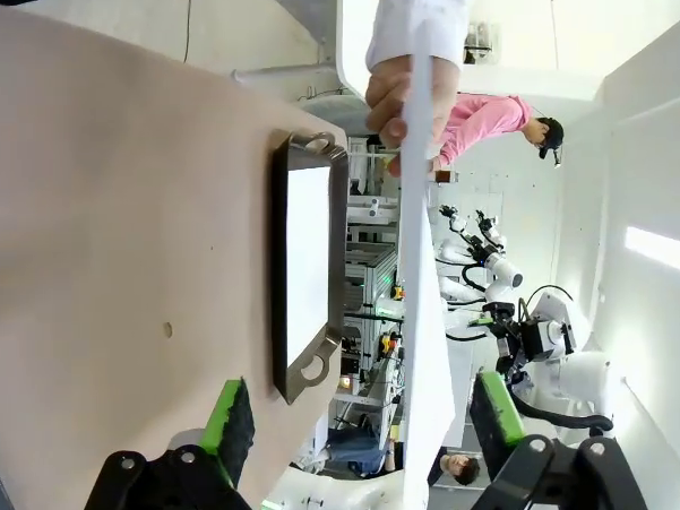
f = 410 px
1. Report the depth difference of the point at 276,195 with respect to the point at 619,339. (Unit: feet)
That's about -8.0 feet.
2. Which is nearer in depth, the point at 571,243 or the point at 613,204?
That would be the point at 613,204.
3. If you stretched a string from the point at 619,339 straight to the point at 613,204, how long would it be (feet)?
Best guess: 4.1 feet.
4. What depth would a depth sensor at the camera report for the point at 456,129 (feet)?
Roughly 7.3 feet.
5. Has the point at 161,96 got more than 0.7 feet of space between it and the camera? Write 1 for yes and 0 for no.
1
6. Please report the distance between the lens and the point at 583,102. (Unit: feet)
Around 10.9 feet.
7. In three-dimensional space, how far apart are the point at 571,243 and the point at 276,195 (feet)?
That's roughly 16.0 feet.
